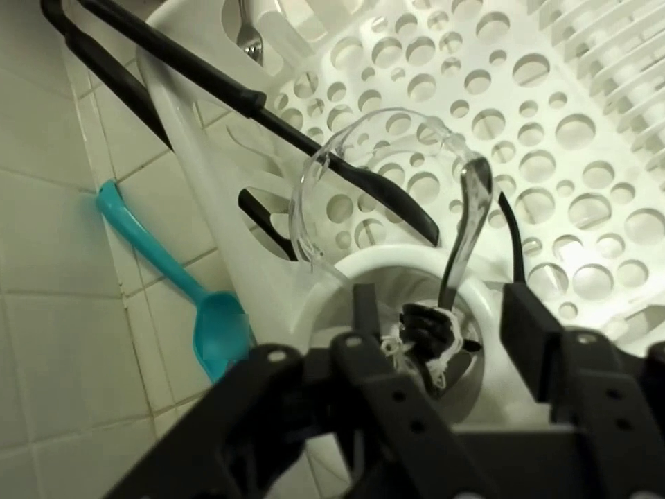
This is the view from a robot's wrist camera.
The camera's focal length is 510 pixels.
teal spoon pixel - 221,328
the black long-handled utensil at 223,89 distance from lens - 32.7 cm
